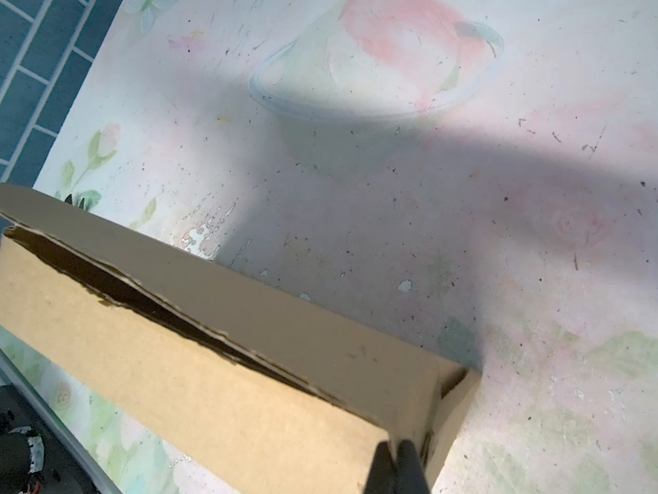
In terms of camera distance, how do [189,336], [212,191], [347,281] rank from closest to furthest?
[189,336], [347,281], [212,191]

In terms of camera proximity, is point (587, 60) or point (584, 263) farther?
point (587, 60)

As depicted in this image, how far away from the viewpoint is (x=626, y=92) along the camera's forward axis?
0.784ft

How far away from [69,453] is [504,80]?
0.579 m

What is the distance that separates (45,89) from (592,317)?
77.3 cm

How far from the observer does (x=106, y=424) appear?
0.427m

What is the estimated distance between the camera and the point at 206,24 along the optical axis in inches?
19.39

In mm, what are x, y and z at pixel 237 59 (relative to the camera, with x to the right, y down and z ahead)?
(-102, -207, 452)

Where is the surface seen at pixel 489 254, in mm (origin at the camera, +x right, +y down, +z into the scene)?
(131, 6, 264)

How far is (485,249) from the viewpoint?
0.875 ft

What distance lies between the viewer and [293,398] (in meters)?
0.125

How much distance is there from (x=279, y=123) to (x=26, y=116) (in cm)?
44.9

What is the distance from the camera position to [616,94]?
0.242 m

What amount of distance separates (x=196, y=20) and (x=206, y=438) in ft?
1.666

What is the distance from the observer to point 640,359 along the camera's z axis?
0.664 ft

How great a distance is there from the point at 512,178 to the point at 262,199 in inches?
9.76

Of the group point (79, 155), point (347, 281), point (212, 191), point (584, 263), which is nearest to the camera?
point (584, 263)

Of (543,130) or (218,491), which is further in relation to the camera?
(218,491)

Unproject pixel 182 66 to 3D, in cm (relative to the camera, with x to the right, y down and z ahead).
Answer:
(-17.9, -21.4, 49.7)

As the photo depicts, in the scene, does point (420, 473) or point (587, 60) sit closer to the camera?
point (420, 473)

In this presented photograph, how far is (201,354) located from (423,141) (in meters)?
0.250

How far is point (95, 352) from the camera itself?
0.606 ft

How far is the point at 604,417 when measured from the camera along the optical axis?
0.675ft
